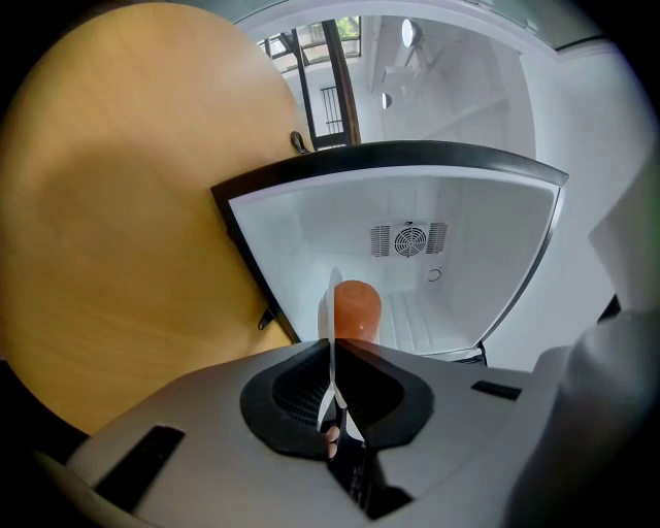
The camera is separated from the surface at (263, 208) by 0.196 metres.
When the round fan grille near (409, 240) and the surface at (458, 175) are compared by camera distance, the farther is the round fan grille near (409, 240).
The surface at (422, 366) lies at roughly 0.064 metres from the camera.
